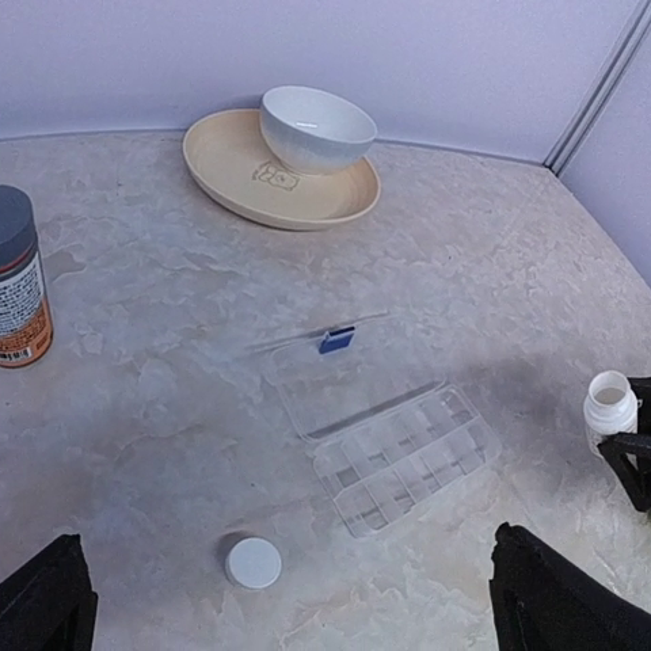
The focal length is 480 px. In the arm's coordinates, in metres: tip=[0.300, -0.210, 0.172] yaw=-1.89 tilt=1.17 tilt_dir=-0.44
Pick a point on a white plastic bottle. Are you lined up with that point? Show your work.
White plastic bottle: pixel (610, 407)
Where the gripper would land if lowered straight down: (207, 621)
Gap right in the picture ≈ 0.194 m
Gap up in the picture ≈ 0.081 m
Picture right, in the arm's axes = (cos(yaw), sin(yaw)) = (cos(-1.89), sin(-1.89)) = (-0.314, -0.949)
Picture up, in the arm's axes = (-sin(yaw), cos(yaw)) = (0.949, -0.314)
Move = gap right * picture right + gap up * picture up = 0.194 * (-0.314, -0.949) + 0.081 * (0.949, -0.314) = (0.016, -0.210) m
Target = tip + move = (0.300, -0.210) + (0.016, -0.210) = (0.316, -0.420) m
Length of the move = sqrt(0.016^2 + (-0.210)^2) = 0.211 m
Lined up (within 0.02 m)? 0.211 >= 0.02, so no
